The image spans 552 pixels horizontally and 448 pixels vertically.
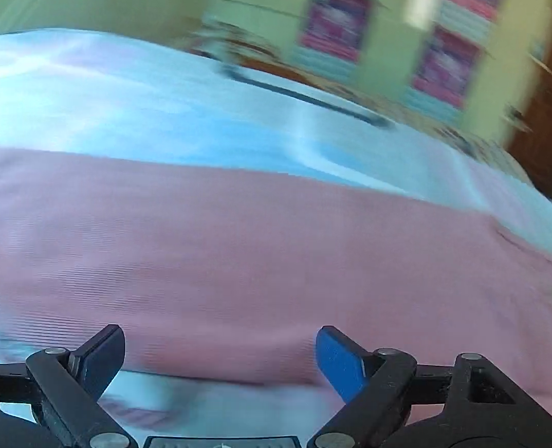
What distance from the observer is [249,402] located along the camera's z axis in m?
0.15

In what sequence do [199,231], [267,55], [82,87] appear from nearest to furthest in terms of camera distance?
[199,231]
[82,87]
[267,55]

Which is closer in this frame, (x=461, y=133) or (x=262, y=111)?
(x=262, y=111)

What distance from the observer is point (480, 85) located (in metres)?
2.19

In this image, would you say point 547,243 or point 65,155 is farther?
point 547,243

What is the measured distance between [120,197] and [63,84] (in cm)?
20.8

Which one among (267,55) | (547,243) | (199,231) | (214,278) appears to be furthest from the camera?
(267,55)

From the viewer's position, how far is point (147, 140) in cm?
29.8

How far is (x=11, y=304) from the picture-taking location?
0.15 m

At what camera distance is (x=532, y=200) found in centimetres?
48.8

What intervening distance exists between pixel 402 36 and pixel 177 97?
2.21 m

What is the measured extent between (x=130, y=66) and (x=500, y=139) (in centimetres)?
313.8

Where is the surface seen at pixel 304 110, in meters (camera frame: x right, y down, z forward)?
(0.036, -0.136, 0.450)

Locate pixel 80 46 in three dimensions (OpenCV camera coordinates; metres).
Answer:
(-0.257, -0.247, 0.435)

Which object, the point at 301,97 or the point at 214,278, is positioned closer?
the point at 214,278

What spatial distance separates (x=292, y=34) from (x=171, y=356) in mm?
2395

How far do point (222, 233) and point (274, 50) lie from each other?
1.58m

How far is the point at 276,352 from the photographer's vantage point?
0.18 m

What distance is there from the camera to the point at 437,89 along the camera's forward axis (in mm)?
2260

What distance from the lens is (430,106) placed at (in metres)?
2.33

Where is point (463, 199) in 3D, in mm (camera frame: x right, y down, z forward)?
(211, -29, 395)

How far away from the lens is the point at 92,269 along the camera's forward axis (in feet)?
0.59
